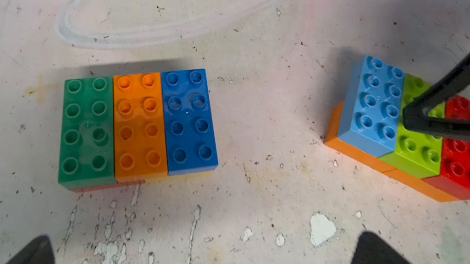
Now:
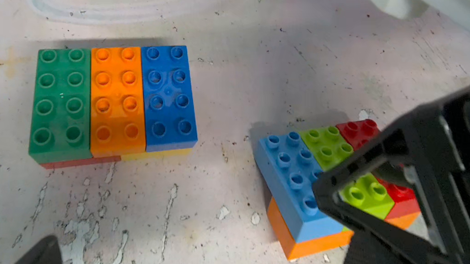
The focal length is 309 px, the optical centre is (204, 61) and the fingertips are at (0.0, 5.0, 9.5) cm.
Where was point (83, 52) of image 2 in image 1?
[106, 81]
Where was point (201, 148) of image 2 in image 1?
[224, 168]
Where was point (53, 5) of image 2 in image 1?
[78, 32]
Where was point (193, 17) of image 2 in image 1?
[212, 35]
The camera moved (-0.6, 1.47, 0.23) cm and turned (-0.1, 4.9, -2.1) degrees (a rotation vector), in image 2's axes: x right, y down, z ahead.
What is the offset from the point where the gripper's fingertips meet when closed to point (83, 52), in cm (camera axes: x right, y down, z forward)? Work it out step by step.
Same point in image 1: (106, 81)
Lens distortion: small, but non-square pixels can throw off triangulation
Estimated depth ≈ 20.1 cm
Right of the camera = (x − centre x) × depth / focal length = (83 − 204) × 20.1 / 309 = -7.9 cm
Down from the camera = (y − centre y) × depth / focal length = (52 − 61) × 20.1 / 309 = -0.6 cm
Offset = (right, down, depth) − fingertips = (-7.9, -0.6, 20.1) − (0.0, 5.0, 9.5) = (-7.9, -5.6, 10.6) cm
Between the fingers? no
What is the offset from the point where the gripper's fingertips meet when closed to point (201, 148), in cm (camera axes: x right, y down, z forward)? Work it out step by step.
Same point in image 1: (224, 168)
Lens distortion: small
Corrected for the turn = (224, 168) rotated by (0.1, -4.9, 2.1) degrees = (194, 167)
Disparity in y = 167 − 148 = 19 px
Pixels from centre = 167 − 61 = 106 px
Depth = (focal length × move down − pixels from centre × move ahead) / disparity = (309 × 1.47 − 106 × 0.23) / 19 = (454.23 − 24.38) / 19 = 429.85 / 19 = 22.6 cm
Right of the camera ≈ -0.2 cm
Down from the camera ≈ 5.9 cm
Offset = (right, down, depth) − fingertips = (-0.2, 5.9, 22.6) − (0.0, 5.0, 9.5) = (-0.2, 0.9, 13.1) cm
Between the fingers? no
